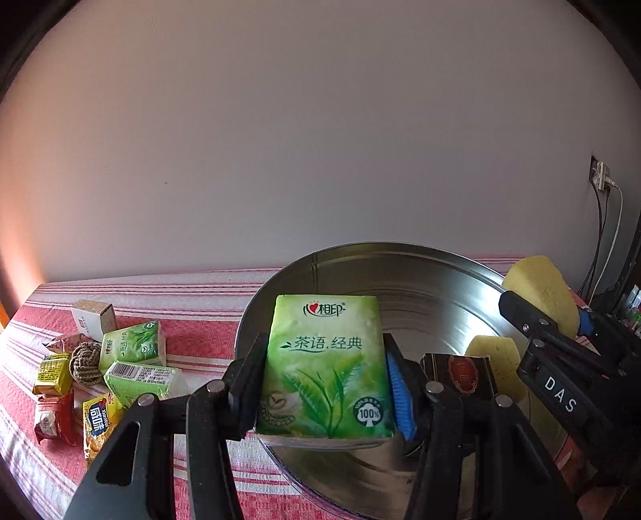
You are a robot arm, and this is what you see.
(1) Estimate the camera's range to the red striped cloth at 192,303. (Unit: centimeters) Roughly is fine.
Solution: 28 centimeters
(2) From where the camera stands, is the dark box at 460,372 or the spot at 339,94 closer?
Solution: the dark box at 460,372
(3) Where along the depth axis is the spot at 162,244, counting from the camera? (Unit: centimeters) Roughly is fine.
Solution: 31 centimeters
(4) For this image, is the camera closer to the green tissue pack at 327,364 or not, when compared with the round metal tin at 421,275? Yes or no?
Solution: yes
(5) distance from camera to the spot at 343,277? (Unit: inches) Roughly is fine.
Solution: 11 inches
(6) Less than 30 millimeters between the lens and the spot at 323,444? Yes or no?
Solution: no
